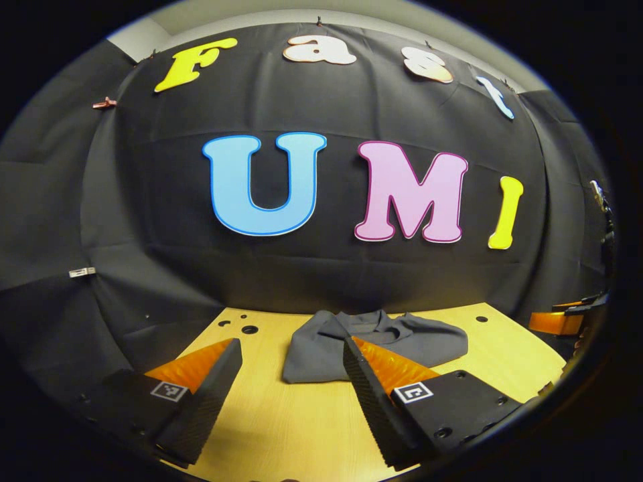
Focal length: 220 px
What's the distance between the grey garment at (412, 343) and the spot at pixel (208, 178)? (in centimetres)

I get 79.1 centimetres.

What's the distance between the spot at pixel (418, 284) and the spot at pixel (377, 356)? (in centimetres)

I get 60.0 centimetres.

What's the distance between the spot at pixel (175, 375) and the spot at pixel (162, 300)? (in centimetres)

I get 67.5 centimetres.

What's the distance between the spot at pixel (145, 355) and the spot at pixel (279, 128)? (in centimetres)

I get 93.9 centimetres.

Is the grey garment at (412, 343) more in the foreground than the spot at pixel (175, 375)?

No.

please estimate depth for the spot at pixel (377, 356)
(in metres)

It's about 0.120 metres away.

